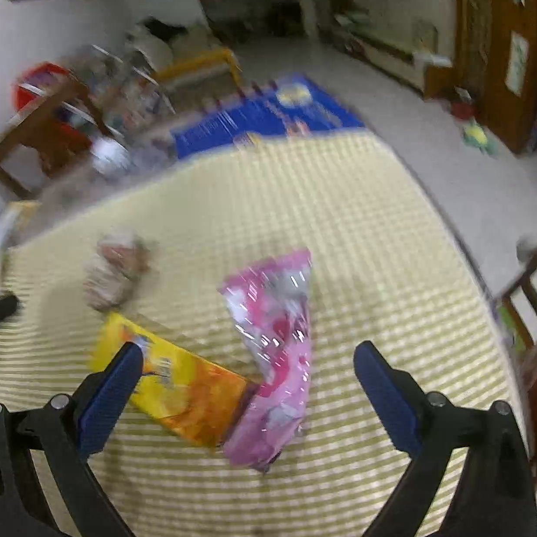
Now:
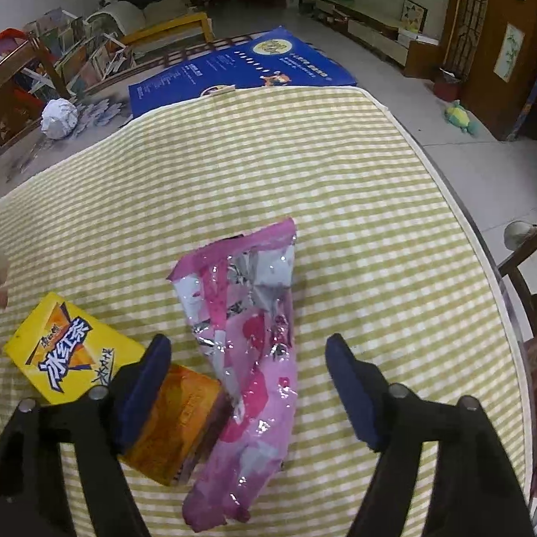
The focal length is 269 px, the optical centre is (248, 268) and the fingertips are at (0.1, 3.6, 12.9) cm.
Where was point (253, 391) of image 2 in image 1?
[279, 369]
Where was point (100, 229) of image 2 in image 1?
[156, 257]
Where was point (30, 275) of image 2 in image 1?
[94, 296]
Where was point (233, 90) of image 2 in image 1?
[263, 143]
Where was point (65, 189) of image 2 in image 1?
[122, 222]
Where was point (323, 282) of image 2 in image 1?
[333, 293]
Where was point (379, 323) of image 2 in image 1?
[377, 324]
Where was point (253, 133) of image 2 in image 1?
[281, 179]
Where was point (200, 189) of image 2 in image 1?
[239, 223]
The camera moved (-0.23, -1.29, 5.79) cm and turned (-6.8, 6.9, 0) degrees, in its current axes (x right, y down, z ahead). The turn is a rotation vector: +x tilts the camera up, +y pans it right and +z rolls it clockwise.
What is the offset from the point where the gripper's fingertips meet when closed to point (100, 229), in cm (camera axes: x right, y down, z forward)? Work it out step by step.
In image 1: (156, 257)
Lens distortion: too large to triangulate
Estimated depth ≈ 19.5 cm
Right of the camera ≈ -12.1 cm
Down from the camera ≈ -3.2 cm
Offset = (right, down, depth) - fingertips = (-12.1, -3.2, 19.5) - (0.1, 3.6, 12.9) = (-12.2, -6.8, 6.6) cm
Between the fingers? no
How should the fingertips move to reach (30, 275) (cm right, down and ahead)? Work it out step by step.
In image 1: (94, 296)
Lens distortion: too large to triangulate
Estimated depth ≈ 19.0 cm
Right of the camera ≈ -20.4 cm
Down from the camera ≈ 0.7 cm
Offset = (right, down, depth) - fingertips = (-20.4, 0.7, 19.0) - (0.1, 3.6, 12.9) = (-20.5, -2.9, 6.1) cm
Between the fingers? no
